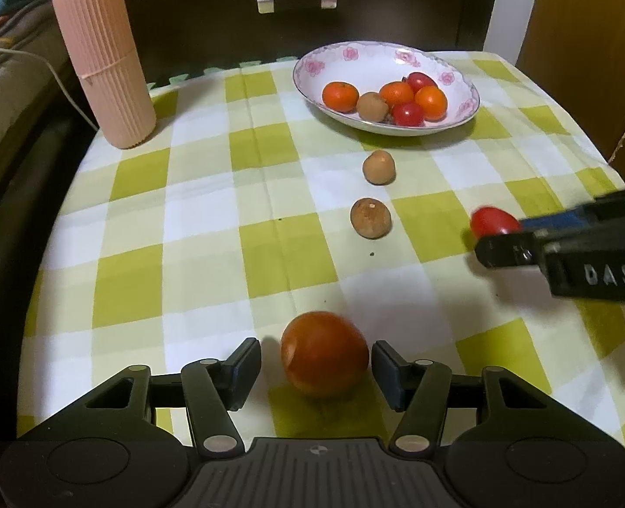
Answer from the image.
Q1. What is the depth value of the point at 567,82?
A1. 57.5 centimetres

Q2. What's the camera depth reading for the point at 167,425?
A2. 14.6 centimetres

Q3. camera to the point at 576,294 distance pls
A3. 9.4 centimetres

